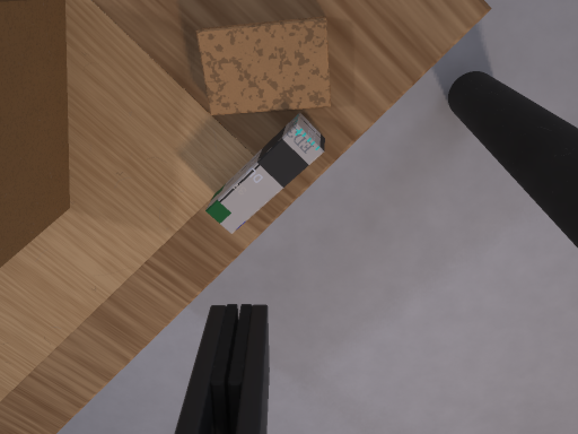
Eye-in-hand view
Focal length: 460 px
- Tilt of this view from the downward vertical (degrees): 28 degrees
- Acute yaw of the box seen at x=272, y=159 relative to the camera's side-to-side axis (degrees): 45 degrees
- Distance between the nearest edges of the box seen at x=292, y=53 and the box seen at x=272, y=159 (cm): 0.5 centimeters
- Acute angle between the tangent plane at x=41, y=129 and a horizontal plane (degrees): 90 degrees
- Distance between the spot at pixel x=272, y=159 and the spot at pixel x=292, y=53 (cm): 5.0 centimeters
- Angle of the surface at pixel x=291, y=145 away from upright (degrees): 90 degrees
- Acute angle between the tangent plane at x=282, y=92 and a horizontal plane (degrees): 0 degrees
